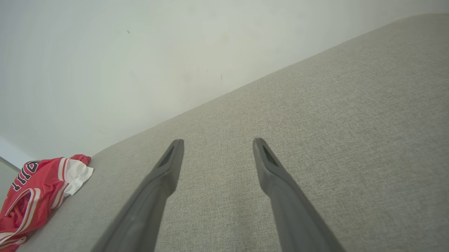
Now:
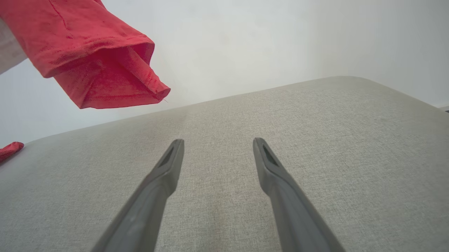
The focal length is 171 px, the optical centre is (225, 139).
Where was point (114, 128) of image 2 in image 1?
[163, 130]
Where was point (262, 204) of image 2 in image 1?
[357, 193]
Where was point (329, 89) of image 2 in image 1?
[402, 35]
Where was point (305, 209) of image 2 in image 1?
on the gripper
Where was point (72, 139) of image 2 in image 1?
[129, 146]
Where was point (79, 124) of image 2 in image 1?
[132, 132]
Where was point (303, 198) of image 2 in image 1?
on the gripper
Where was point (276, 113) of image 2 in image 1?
[339, 78]
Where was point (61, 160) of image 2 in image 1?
[124, 167]
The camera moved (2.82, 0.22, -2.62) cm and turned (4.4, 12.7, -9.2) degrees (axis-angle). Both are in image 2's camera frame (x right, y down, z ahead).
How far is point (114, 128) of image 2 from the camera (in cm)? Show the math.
In image 1: (163, 130)
Lens distortion: small
Corrected for the turn = (163, 130) rotated by (-4.4, -12.7, 9.2) degrees = (118, 129)
Shift in x = 118 - 114 = 4 px, too small to triangulate
Estimated depth ≈ 39.5 cm
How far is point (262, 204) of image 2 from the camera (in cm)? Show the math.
In image 1: (357, 193)
Lens distortion: small
Corrected for the turn = (357, 193) rotated by (-4.4, -12.7, 9.2) degrees = (298, 216)
Shift in x = 298 - 262 = 36 px
Pixels from centre = 298 - 225 = 73 px
Depth = (focal length × move right - pixels from centre × move ahead) / shift = (171 × 2.82 - 73 × (-2.62)) / 36 = (482.22 - (-191.26)) / 36 = 673.48 / 36 = 18.7 cm
